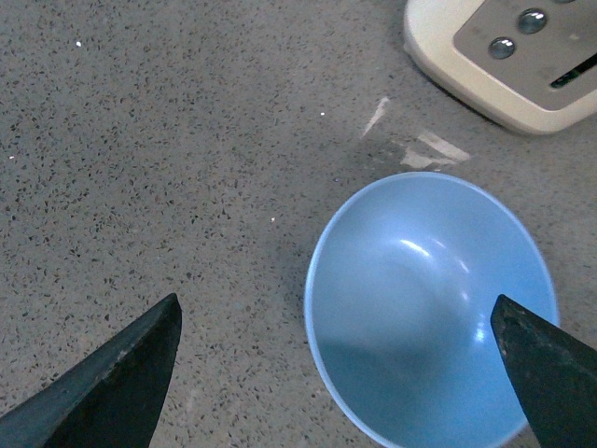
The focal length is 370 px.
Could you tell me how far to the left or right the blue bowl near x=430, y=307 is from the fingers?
2.9 in to the right
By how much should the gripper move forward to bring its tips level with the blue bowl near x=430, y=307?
3.9 in
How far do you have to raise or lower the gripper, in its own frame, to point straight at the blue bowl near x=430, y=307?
3.5 in down
